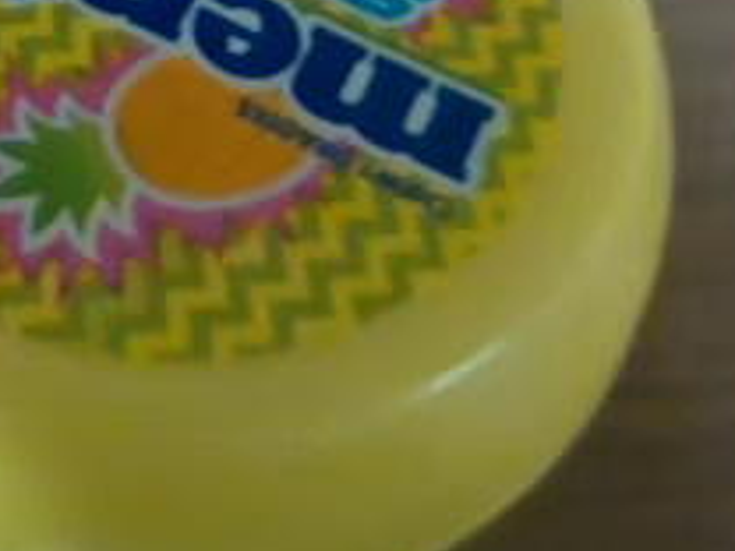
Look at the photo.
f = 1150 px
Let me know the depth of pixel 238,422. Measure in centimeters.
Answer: 6.4cm
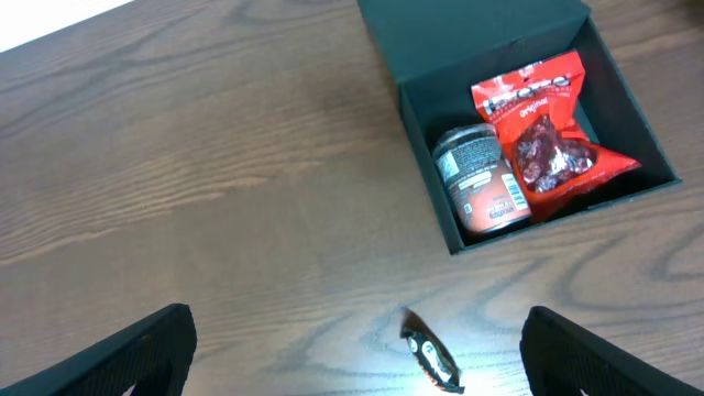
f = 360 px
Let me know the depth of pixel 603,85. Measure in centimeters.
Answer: 36.0cm
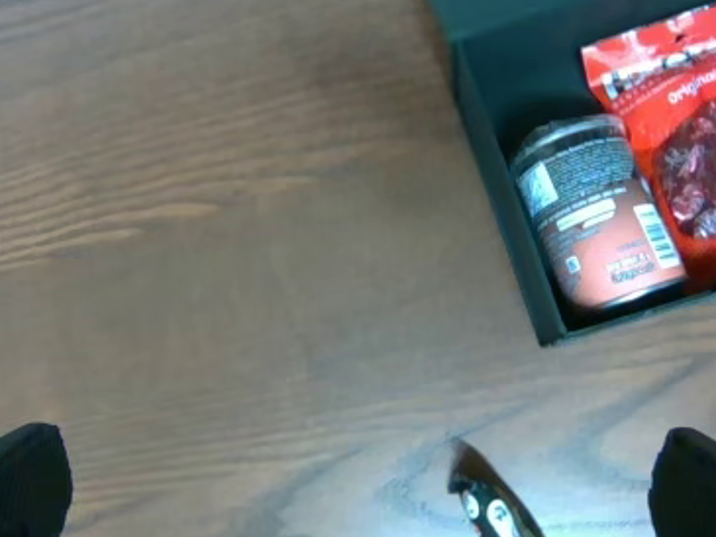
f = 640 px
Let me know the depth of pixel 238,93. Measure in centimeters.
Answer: 46.8cm
